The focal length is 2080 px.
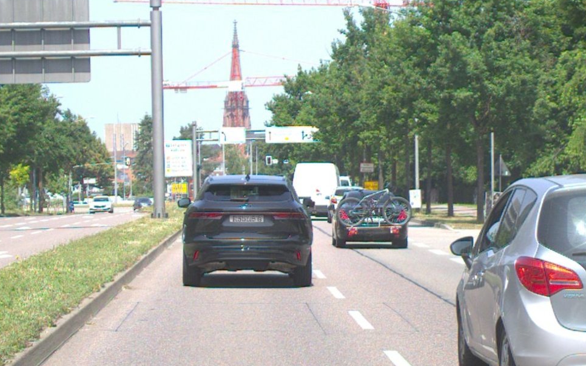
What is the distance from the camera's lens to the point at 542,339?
12778mm

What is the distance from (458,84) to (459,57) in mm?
2239

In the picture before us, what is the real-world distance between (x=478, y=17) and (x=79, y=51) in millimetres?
14192

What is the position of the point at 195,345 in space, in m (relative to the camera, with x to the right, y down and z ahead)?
(-0.92, 1.50, 19.38)

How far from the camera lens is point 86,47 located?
7282cm

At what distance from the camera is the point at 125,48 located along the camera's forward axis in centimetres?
7277

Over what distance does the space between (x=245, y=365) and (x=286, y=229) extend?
12287 mm

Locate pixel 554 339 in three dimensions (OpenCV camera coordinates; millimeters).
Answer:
(1598, 950, 12729)

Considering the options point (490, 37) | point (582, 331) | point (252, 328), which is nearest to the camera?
point (582, 331)

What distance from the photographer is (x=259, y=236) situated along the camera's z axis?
1165 inches

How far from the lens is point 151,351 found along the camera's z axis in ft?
61.2

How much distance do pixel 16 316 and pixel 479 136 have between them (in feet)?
193

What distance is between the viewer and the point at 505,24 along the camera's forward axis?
74.4 meters

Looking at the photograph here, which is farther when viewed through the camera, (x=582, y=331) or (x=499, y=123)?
(x=499, y=123)

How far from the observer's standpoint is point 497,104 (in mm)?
77168

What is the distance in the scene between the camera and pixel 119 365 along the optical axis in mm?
17247

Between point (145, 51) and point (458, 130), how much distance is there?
1288 centimetres

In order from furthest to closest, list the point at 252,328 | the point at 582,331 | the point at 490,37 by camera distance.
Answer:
the point at 490,37
the point at 252,328
the point at 582,331

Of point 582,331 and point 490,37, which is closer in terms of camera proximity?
point 582,331

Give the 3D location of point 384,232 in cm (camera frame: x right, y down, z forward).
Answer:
(217, 117, 4901)

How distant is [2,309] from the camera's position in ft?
66.1

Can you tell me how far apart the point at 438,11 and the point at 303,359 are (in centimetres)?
5775
